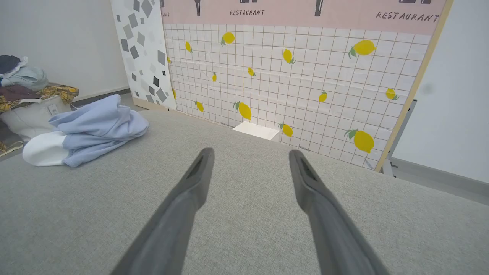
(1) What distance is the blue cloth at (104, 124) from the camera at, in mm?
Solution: 353
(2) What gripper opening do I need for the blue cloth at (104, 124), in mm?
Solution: 100
